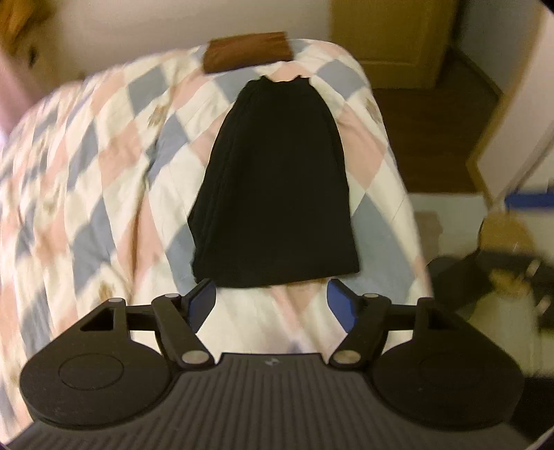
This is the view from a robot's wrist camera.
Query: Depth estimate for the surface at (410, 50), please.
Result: roughly 1201 millimeters
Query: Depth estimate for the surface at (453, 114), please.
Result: roughly 1242 millimeters
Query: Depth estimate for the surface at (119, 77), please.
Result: roughly 604 millimeters
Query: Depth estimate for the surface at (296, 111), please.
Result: roughly 437 millimeters
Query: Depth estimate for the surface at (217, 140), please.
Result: roughly 425 millimeters
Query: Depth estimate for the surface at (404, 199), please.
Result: roughly 342 millimeters
